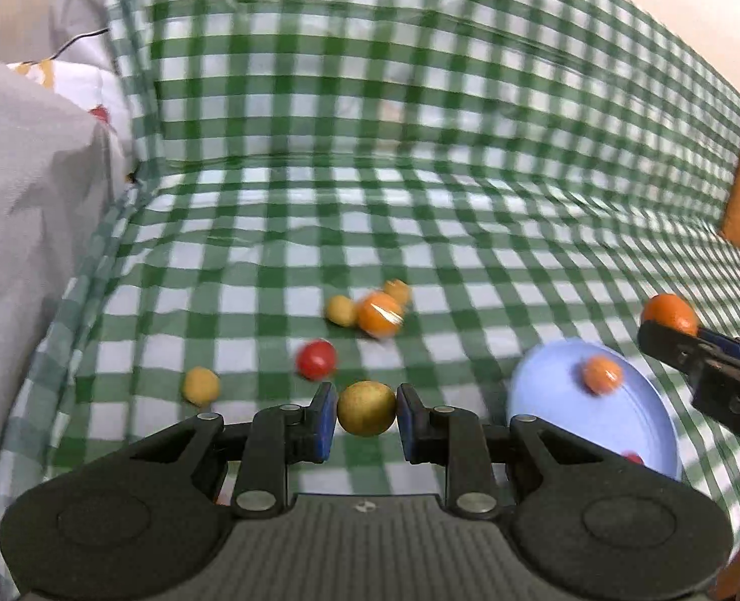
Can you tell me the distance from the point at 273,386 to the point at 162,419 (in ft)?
0.297

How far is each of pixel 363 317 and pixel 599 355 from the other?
0.237m

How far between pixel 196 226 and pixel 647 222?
2.546 feet

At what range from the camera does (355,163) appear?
1.695ft

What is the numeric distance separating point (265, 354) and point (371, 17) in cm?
43.5

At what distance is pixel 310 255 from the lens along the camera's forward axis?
0.379 meters

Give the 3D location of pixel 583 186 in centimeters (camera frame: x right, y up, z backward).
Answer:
(40.6, 21.6, -60.6)

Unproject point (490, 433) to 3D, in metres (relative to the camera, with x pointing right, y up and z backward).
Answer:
(0.033, -0.037, -0.095)

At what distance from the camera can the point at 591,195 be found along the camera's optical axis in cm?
61.1

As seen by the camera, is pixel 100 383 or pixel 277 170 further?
pixel 277 170

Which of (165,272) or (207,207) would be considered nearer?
(165,272)

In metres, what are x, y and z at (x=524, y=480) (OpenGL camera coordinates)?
(0.036, -0.042, -0.075)

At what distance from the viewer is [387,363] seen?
31.5 cm

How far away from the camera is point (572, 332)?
0.370 metres

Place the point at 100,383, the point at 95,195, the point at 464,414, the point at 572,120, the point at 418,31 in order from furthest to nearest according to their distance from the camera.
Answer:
the point at 572,120 → the point at 418,31 → the point at 95,195 → the point at 100,383 → the point at 464,414

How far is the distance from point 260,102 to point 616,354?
52.3 cm

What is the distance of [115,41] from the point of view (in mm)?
299

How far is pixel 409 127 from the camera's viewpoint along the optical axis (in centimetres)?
50.3

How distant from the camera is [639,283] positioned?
454 mm

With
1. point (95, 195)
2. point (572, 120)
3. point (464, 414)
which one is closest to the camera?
point (464, 414)

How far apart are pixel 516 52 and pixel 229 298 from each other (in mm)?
536

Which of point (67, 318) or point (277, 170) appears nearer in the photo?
point (67, 318)

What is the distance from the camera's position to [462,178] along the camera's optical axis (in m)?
0.544
